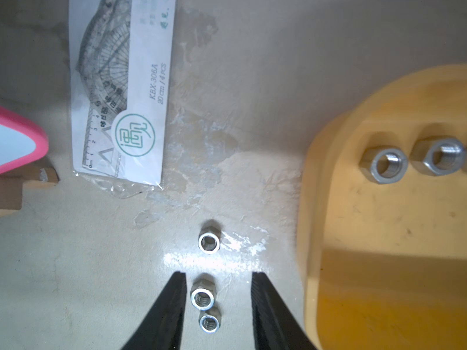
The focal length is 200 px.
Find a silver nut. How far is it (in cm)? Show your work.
Location: (384, 163)
Opposite edges: (383, 146), (383, 184)
Apparent size = 184 - 146 = 38 px
Real size ≈ 2.5 cm
Depth = focal length × real size / apparent size = 200 × 2.5 / 38 = 13.2 cm
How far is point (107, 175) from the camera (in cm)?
17.3
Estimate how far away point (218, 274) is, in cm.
18.3
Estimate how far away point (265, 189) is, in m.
0.164
